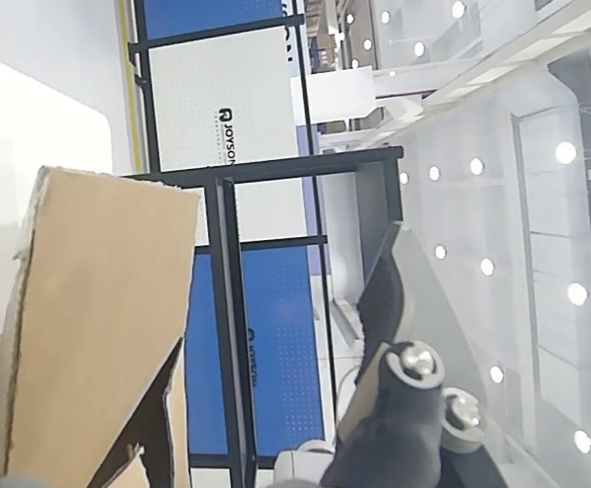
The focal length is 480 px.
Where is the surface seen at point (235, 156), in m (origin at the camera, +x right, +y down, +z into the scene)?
(-0.389, -0.582, 3.165)

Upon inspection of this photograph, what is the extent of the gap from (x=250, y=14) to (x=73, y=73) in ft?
4.780

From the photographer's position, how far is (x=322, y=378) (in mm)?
3384

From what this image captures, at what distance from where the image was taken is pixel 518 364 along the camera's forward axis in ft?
17.814

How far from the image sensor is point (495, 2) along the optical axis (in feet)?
14.426

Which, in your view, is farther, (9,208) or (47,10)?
(47,10)

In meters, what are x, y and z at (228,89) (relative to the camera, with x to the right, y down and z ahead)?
(-0.426, -1.031, 3.112)

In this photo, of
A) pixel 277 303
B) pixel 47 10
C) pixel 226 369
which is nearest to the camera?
pixel 226 369

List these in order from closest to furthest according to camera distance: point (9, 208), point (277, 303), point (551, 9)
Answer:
point (9, 208), point (277, 303), point (551, 9)

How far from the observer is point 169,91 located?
121.87 inches

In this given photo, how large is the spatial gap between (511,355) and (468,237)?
4.056ft

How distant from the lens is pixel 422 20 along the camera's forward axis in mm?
4806

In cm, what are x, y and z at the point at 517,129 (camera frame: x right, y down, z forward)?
(206.0, -108.9, 504.6)

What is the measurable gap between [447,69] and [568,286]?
2.220 m

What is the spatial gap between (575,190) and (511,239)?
758 millimetres

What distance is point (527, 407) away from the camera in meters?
5.431

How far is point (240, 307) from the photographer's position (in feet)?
4.160

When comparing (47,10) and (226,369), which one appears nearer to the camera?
(226,369)

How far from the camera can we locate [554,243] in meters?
4.960

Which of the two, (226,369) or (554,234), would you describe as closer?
(226,369)

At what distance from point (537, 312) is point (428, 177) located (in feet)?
5.705

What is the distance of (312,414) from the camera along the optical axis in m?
3.364

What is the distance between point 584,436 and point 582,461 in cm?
27.1
